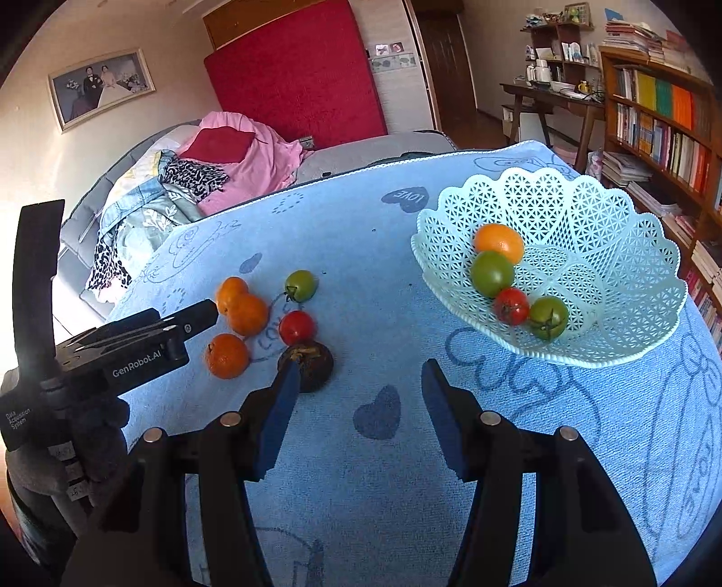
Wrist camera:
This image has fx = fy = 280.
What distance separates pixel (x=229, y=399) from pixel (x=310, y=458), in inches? about 3.5 inches
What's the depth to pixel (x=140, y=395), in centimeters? about 21.5 centimeters
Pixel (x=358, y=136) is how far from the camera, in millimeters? about 2593 millimeters
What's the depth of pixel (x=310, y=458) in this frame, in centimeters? about 15.2 centimeters
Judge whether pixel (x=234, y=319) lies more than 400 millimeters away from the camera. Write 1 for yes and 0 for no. 0
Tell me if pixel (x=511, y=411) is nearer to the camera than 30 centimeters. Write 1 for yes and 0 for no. 1
